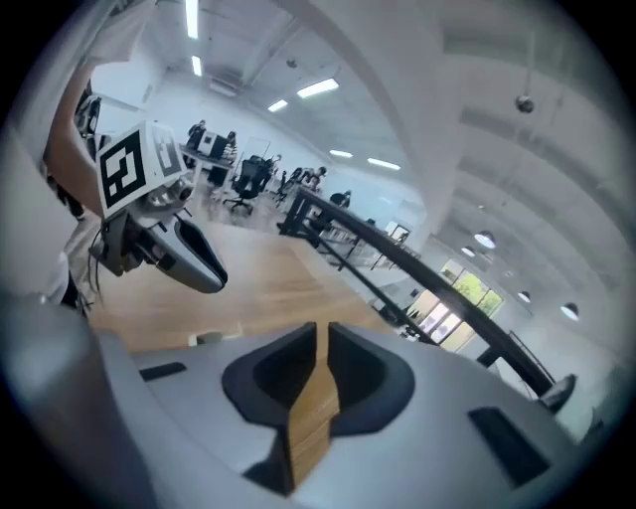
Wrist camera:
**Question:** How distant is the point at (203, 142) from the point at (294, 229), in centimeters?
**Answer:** about 285.2 cm

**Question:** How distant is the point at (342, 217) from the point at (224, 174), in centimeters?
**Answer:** about 338.8 cm

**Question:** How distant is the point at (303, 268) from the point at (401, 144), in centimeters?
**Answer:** about 216.9 cm

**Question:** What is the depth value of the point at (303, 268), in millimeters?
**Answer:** about 601 mm

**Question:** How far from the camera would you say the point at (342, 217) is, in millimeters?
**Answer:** about 861 mm

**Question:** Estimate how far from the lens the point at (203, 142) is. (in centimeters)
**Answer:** about 203.7 cm

